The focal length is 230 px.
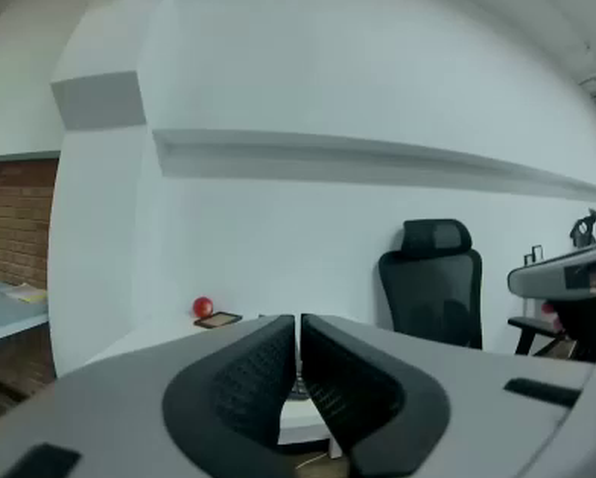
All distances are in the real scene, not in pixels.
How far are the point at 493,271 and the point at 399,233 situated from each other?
2.598ft

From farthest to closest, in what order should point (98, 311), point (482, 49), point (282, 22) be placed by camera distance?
point (482, 49), point (282, 22), point (98, 311)

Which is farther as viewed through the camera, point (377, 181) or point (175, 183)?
point (377, 181)

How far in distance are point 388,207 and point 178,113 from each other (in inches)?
41.30

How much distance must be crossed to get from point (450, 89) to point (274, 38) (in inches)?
40.64

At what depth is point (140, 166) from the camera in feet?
2.393

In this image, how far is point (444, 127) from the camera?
3.233ft

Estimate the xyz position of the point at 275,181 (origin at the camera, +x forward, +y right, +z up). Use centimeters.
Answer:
(100.3, -10.0, 25.5)

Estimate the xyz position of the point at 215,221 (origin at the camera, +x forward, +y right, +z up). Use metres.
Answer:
(0.956, -0.357, 0.070)

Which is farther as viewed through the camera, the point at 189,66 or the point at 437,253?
the point at 437,253

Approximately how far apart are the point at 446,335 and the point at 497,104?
58.69 inches

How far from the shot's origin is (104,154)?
699 millimetres

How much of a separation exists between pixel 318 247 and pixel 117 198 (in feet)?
2.750

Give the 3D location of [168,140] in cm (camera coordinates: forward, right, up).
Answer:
(87.1, -57.7, 41.8)

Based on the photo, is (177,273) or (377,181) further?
(377,181)

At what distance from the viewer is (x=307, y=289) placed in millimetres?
1017

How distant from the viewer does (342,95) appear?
2.929 feet

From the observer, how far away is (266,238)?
39.04 inches

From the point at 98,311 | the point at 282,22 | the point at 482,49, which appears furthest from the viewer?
the point at 482,49

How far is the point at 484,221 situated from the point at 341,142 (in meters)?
1.072

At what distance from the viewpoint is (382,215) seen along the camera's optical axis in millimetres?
1088

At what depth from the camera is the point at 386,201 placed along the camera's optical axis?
3.589 feet

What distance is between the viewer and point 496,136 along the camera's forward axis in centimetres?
105.8
